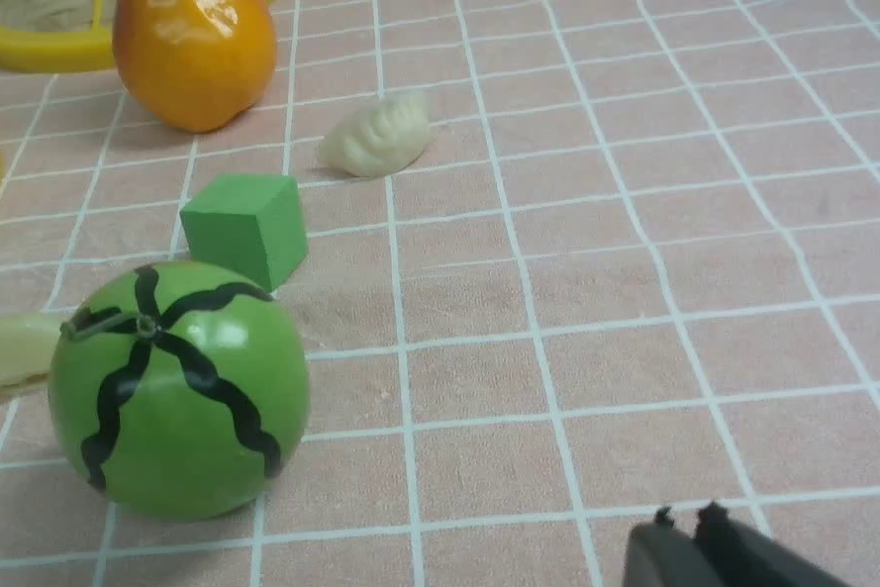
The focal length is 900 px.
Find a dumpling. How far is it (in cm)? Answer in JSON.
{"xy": [377, 135], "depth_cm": 40.1}
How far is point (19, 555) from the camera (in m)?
0.283
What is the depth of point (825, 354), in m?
0.293
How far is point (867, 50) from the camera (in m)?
0.426
